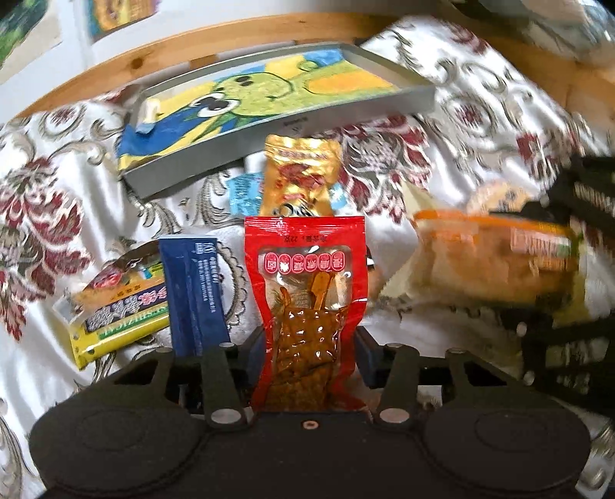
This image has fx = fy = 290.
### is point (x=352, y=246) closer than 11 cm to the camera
no

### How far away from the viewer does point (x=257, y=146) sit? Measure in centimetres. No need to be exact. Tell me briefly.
25 cm, roughly.

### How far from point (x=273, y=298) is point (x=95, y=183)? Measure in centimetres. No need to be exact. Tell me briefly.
Best guess: 21 cm.

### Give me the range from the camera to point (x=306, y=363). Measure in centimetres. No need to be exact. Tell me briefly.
14 cm, roughly.

